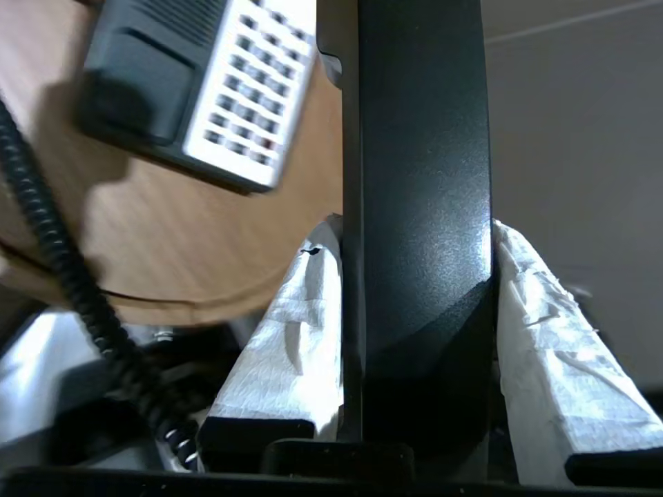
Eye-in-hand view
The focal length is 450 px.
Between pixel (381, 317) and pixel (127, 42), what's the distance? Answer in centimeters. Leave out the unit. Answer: 29.0
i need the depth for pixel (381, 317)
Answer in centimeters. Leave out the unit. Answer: 9.2
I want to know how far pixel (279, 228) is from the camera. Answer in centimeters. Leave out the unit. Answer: 45.7
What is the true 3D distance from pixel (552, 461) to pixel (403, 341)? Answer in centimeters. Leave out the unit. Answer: 3.7
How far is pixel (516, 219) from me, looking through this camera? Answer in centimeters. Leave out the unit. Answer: 96.4
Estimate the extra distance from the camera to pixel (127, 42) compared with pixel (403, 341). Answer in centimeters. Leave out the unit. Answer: 20.9
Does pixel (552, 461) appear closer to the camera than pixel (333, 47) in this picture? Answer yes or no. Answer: yes
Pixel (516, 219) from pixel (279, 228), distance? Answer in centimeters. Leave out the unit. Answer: 68.9
